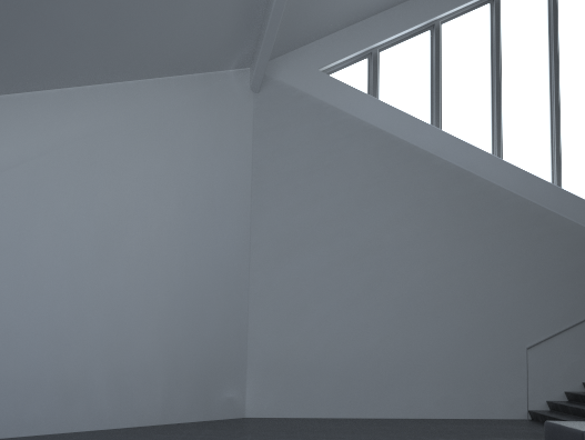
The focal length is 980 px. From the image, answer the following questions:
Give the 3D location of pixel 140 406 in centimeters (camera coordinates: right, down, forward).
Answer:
(-219, 267, 1419)

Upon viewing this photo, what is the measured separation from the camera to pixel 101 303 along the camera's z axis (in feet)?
44.5

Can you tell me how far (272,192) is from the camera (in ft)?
56.0

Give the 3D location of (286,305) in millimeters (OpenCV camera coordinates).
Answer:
(-98, 1452, 16922)

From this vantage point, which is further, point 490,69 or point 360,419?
point 490,69

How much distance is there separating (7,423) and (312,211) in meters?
7.01

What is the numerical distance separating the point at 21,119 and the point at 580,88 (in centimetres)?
1185

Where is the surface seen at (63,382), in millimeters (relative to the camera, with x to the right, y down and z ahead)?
(-2997, 2128, 12877)

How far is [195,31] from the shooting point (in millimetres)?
14912

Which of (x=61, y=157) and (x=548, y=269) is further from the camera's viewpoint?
(x=548, y=269)

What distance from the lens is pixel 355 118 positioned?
58.1 feet

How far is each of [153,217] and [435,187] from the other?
228 inches

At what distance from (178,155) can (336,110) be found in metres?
3.63

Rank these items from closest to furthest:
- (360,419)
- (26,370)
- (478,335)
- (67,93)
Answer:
(26,370) < (67,93) < (360,419) < (478,335)

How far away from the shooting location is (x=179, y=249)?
1514 cm

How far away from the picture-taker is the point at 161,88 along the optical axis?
15036mm

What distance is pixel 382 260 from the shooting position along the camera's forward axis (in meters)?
17.5

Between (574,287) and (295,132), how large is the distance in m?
6.03

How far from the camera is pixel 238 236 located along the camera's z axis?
16566 millimetres

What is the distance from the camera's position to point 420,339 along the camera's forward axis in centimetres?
1757

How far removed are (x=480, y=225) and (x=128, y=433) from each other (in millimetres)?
8102

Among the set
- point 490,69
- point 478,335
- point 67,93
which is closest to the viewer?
point 67,93

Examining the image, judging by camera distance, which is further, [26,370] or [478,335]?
[478,335]
